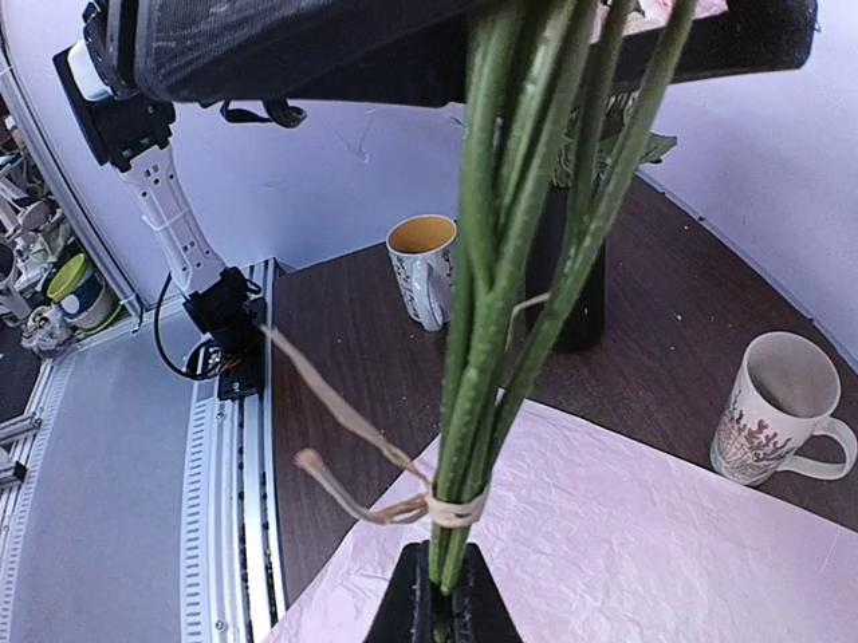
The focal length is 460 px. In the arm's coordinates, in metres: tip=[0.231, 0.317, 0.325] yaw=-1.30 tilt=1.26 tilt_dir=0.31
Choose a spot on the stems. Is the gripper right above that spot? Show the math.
Stems: at (453, 552)
Spot straight below the gripper: (443, 561)
Error right in the image ~ 0.004 m
Error up in the image ~ -0.004 m
Image right, in the arm's axes = (cos(yaw), sin(yaw)) = (cos(-1.30), sin(-1.30)) = (0.267, -0.964)
Image up, in the arm's axes = (-sin(yaw), cos(yaw)) = (0.964, 0.267)
Move = error right * image right + error up * image up = 0.004 * (0.267, -0.964) + (-0.004) * (0.964, 0.267) = (-0.003, -0.005) m
New position = tip + move = (0.231, 0.317) + (-0.003, -0.005) = (0.228, 0.312) m
Length of the move = sqrt((-0.003)**2 + (-0.005)**2) = 0.006 m
Lined up (within 0.02 m)? 0.006 < 0.02, so yes
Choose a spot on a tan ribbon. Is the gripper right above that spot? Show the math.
Tan ribbon: at (449, 509)
Spot straight below the gripper: (443, 561)
Error right in the image ~ 0.004 m
Error up in the image ~ 0.001 m
Image right, in the arm's axes = (cos(yaw), sin(yaw)) = (cos(-1.30), sin(-1.30)) = (0.267, -0.964)
Image up, in the arm's axes = (-sin(yaw), cos(yaw)) = (0.964, 0.267)
Move = error right * image right + error up * image up = 0.004 * (0.267, -0.964) + 0.001 * (0.964, 0.267) = (0.002, -0.004) m
New position = tip + move = (0.231, 0.317) + (0.002, -0.004) = (0.233, 0.313) m
Length of the move = sqrt(0.002**2 + (-0.004)**2) = 0.004 m
Lined up (within 0.02 m)? 0.004 < 0.02, so yes
